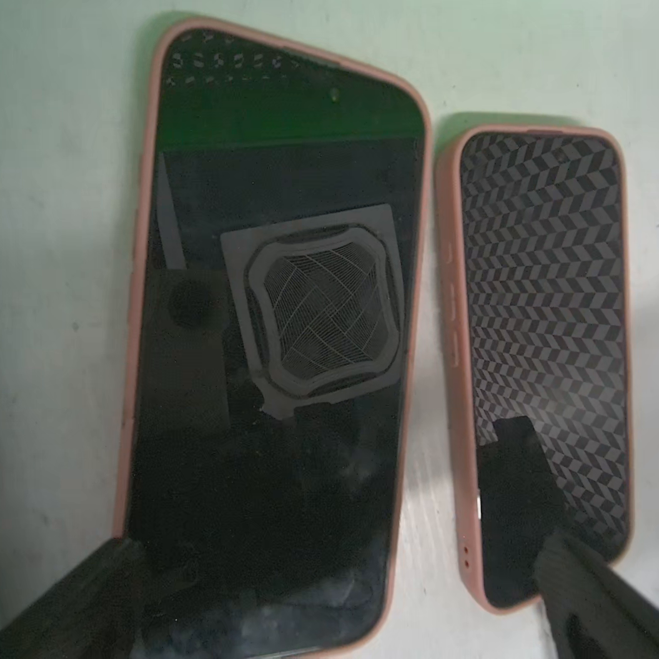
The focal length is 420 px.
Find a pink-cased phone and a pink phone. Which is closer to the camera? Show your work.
Pink-cased phone: pixel (529, 183), depth ~ 13.9 cm
Pink phone: pixel (288, 163), depth ~ 11.2 cm
Depths: 11.2 < 13.9
Closer: pink phone
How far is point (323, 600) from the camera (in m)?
0.122
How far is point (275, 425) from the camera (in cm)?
11.4
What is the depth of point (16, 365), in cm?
9.7
